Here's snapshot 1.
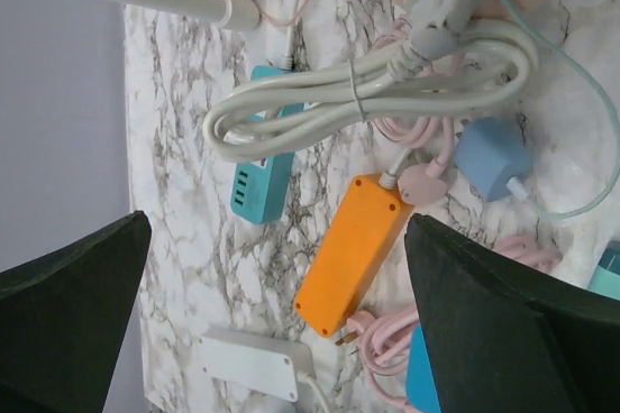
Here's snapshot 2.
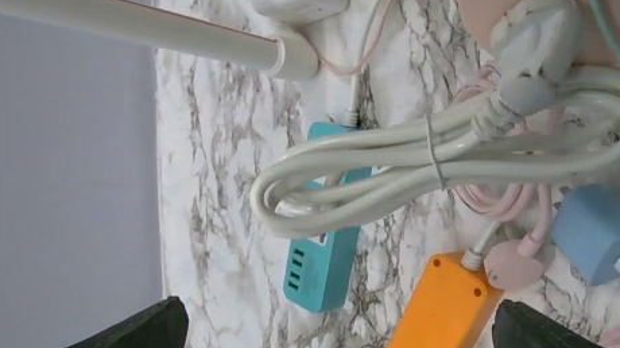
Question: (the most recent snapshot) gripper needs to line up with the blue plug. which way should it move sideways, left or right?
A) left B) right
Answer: B

